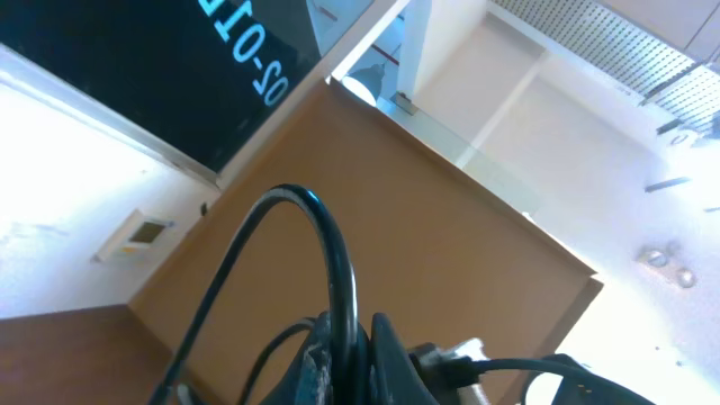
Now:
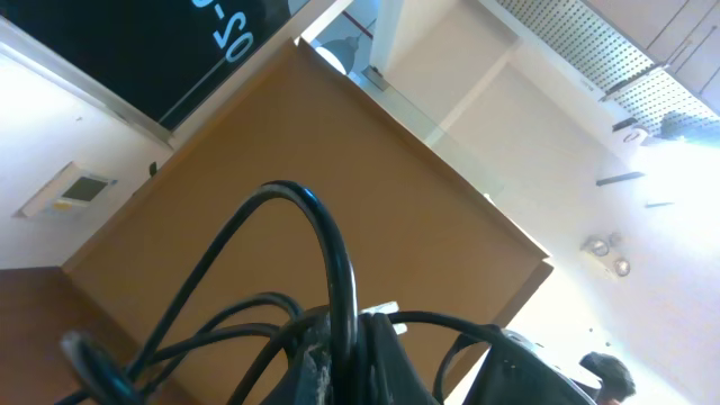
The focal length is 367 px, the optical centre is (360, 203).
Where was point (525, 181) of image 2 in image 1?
[567, 193]
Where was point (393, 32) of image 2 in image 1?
[418, 58]
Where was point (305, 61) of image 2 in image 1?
[336, 97]
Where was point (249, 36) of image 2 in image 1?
[284, 80]
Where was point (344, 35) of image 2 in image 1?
[371, 63]
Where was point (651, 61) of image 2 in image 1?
[692, 60]
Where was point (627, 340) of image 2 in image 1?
[701, 359]
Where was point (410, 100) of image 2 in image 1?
[439, 122]
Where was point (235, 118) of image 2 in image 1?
[275, 156]
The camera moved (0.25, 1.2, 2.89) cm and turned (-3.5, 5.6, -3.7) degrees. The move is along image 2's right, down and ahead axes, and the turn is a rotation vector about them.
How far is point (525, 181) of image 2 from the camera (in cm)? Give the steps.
In image 1: (567, 193)
Lens distortion: small
With the camera's turn undone = (567, 193) rotated by (3.5, -5.6, 3.7) degrees = (523, 183)
Disparity in x = 523 − 525 = -2 px, too small to triangulate
Estimated depth ≈ 242.3 cm
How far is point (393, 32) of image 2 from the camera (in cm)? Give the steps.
In image 1: (418, 58)
Lens distortion: small
With the camera's turn undone = (418, 58) rotated by (3.5, -5.6, 3.7) degrees = (393, 36)
Disparity in y = 36 − 32 = 4 px, too small to triangulate
Estimated depth ≈ 180.0 cm
